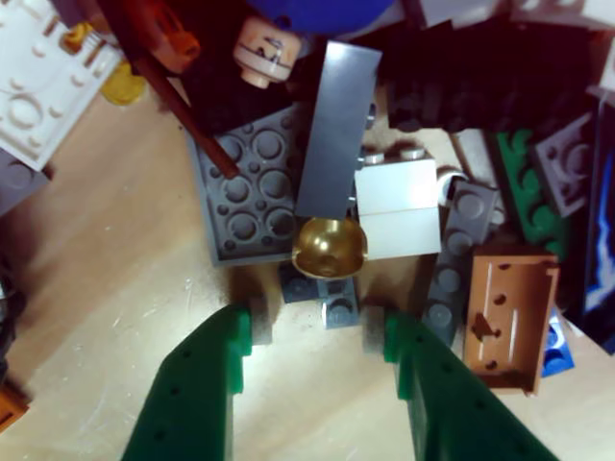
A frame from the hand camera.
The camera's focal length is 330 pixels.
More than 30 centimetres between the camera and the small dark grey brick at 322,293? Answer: No.
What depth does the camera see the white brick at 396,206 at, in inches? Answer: Looks like 4.5 inches.
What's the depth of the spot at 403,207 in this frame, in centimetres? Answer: 11.5 centimetres, roughly.
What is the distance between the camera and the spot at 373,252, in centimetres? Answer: I'd say 11.9 centimetres.
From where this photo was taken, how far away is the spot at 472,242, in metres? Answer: 0.117 metres or so.
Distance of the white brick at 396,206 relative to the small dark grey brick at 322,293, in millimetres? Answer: Estimated: 42 millimetres.
